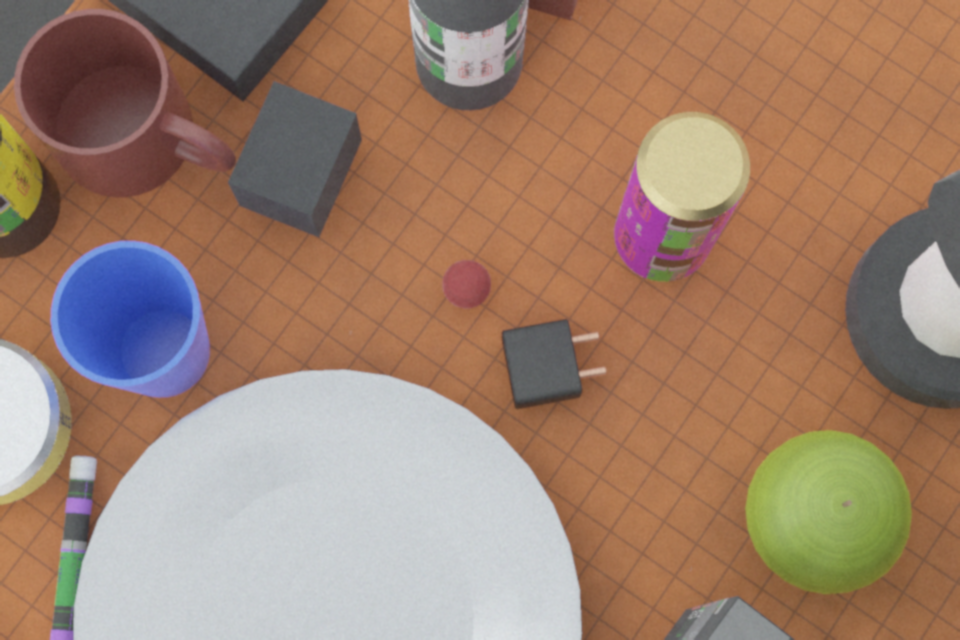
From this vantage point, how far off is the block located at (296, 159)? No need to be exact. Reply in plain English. From the viewpoint of this photo, the block located at (296, 159) is 34 inches away.
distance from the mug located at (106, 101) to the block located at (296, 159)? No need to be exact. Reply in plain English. In the real scene, the mug located at (106, 101) and the block located at (296, 159) are separated by 5 inches, point to point.
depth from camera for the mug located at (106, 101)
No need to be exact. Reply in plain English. The mug located at (106, 101) has a depth from the camera of 36 inches.
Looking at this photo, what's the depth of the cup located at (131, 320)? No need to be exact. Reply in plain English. The cup located at (131, 320) is at a depth of 35 inches.
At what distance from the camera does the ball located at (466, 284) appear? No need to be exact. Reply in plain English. The camera sees the ball located at (466, 284) at a depth of 34 inches.
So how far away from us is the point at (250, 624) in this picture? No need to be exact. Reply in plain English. The depth of the point at (250, 624) is 34 inches.
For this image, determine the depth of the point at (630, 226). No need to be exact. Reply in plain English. The point at (630, 226) has a depth from the camera of 33 inches.
